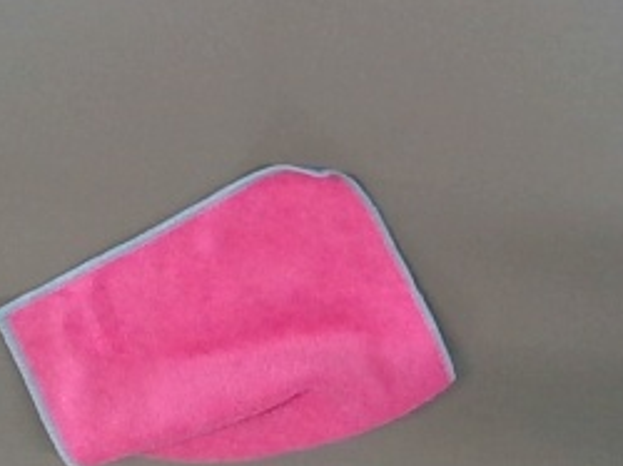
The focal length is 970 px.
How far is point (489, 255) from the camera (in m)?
0.566
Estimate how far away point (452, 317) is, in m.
0.575
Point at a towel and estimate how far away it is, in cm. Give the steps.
Position in the image: (260, 325)
Endpoints: (51, 432), (399, 258)
Apparent size = sqrt((399 - 51)^2 + (432 - 258)^2) = 389 px
True size ≈ 24.0 cm
Distance = focal length * true size / apparent size = 970 * 24.0 / 389 = 59.8 cm
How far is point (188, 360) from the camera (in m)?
0.584
